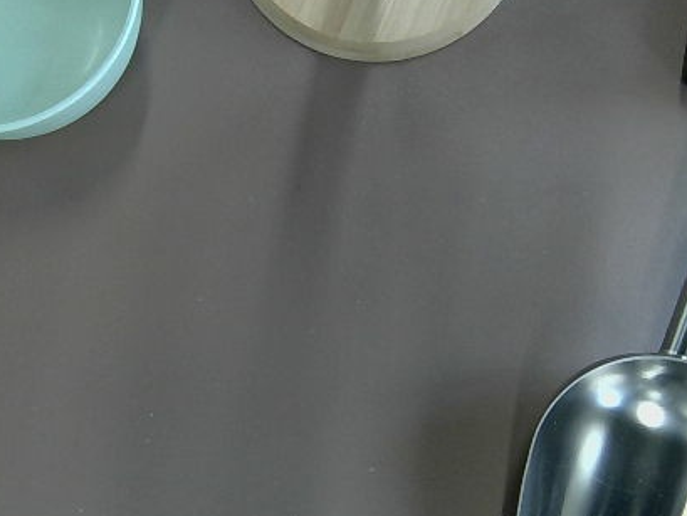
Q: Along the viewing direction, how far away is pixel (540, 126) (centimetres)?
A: 38.4
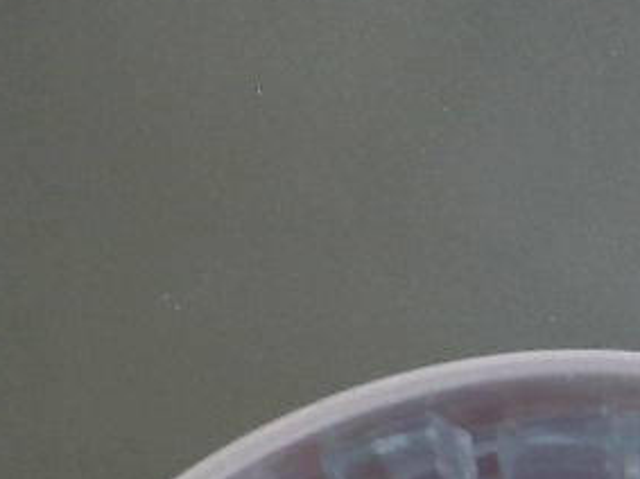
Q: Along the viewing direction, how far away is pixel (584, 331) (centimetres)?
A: 25.1
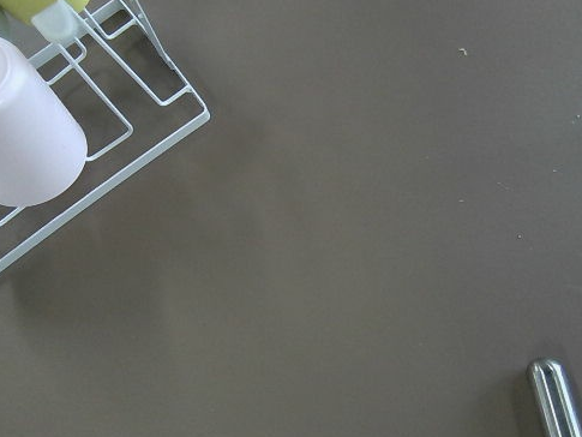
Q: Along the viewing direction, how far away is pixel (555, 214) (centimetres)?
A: 41.7
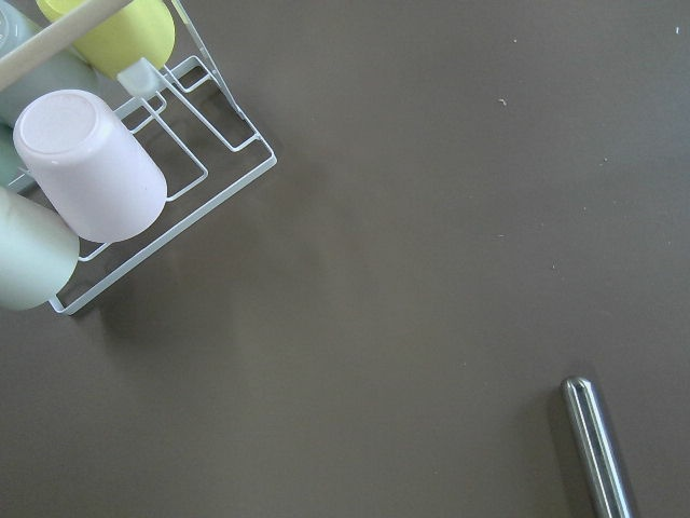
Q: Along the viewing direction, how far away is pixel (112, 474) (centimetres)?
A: 40.1
